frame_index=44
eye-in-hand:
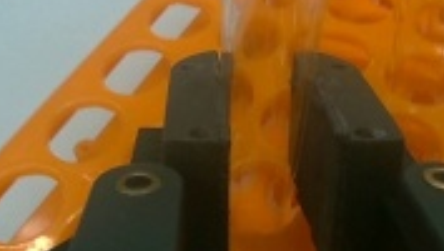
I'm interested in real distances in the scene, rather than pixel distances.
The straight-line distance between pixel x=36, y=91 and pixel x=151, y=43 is 8.4 cm.
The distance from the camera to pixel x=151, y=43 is 14.7 cm.
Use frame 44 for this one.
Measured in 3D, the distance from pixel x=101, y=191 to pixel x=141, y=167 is 0.8 cm.
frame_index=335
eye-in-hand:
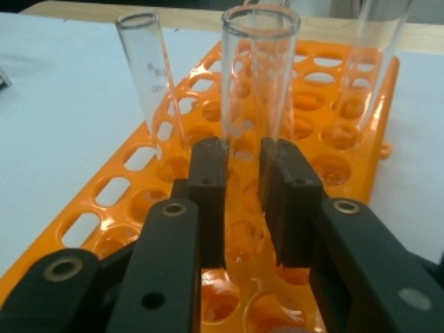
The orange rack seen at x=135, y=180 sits 14.6 cm from the camera.
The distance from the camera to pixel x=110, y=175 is 15.1 cm.
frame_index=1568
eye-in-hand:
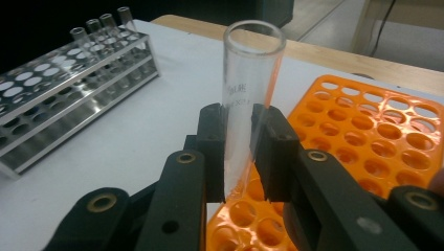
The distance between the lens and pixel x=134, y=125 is 31.2 cm.
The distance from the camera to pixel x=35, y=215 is 23.1 cm.
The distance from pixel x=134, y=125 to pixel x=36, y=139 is 11.1 cm.
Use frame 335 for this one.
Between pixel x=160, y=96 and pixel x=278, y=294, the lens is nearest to pixel x=278, y=294.
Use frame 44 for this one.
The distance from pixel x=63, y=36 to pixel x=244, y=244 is 16.9 cm.
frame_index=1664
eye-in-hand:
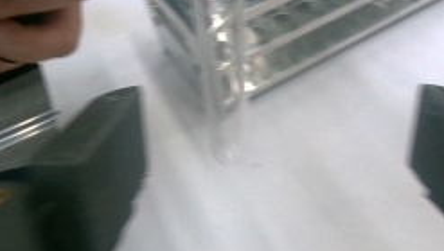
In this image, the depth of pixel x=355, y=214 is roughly 20.4 cm.
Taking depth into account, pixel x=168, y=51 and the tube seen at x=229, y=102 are 7.7 cm apart.
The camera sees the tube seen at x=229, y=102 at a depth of 26.0 cm.
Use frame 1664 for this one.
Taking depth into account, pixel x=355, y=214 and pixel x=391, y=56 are 13.3 cm apart.
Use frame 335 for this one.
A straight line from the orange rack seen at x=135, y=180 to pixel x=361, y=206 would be 10.4 cm long.
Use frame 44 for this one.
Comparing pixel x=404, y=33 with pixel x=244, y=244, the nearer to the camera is pixel x=244, y=244.
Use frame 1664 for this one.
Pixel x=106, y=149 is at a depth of 8.3 cm.
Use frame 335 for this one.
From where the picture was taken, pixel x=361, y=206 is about 7.6 cm away.
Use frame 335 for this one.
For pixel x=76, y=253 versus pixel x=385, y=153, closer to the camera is pixel x=76, y=253.
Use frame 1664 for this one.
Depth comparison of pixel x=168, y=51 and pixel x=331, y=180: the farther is pixel x=168, y=51.
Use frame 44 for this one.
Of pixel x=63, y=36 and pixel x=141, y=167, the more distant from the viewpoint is pixel x=63, y=36.
